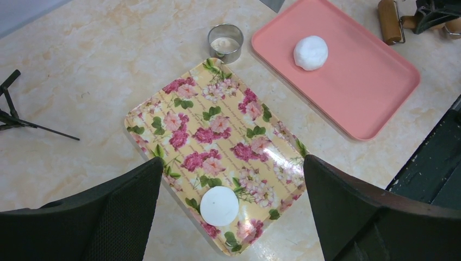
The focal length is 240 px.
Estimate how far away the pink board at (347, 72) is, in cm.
49.1
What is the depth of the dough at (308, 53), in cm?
44.6
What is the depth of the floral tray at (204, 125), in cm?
41.4
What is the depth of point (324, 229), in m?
0.114
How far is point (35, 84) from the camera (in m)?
0.430
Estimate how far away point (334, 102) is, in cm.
45.2
